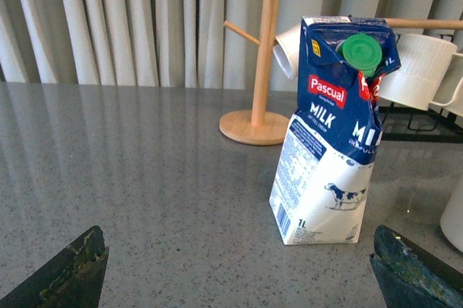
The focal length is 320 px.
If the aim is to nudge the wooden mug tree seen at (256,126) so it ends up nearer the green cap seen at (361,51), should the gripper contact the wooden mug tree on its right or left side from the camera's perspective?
Left.

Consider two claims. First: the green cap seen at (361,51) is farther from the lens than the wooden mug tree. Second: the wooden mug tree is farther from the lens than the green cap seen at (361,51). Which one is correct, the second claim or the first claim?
The second claim.

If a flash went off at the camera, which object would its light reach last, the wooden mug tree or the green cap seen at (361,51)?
The wooden mug tree.

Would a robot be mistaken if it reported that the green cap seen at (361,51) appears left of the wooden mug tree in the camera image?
Yes.

